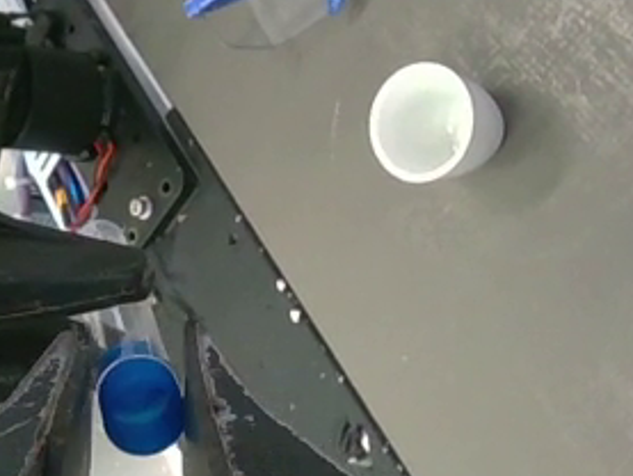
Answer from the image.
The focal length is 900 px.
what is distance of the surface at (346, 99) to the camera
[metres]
Approx. 0.421 m
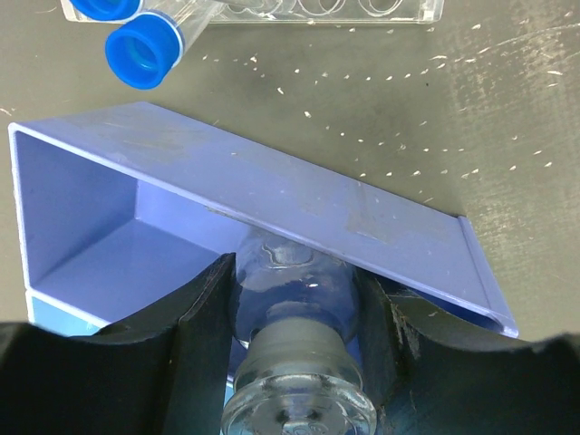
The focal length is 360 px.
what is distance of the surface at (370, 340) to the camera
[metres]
Approx. 0.117 m
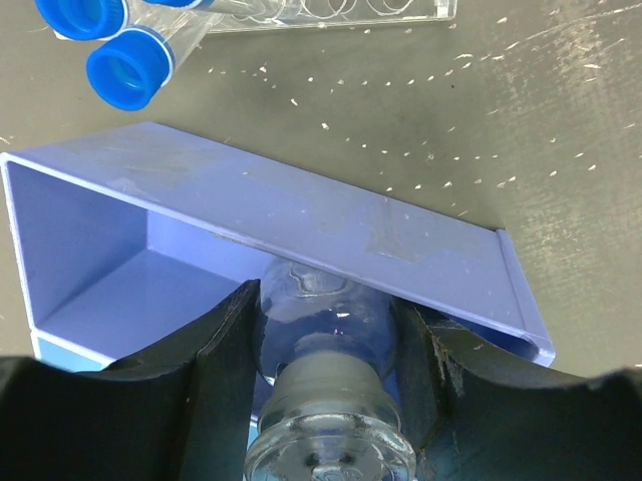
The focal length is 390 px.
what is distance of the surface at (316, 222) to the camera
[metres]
Approx. 0.128 m
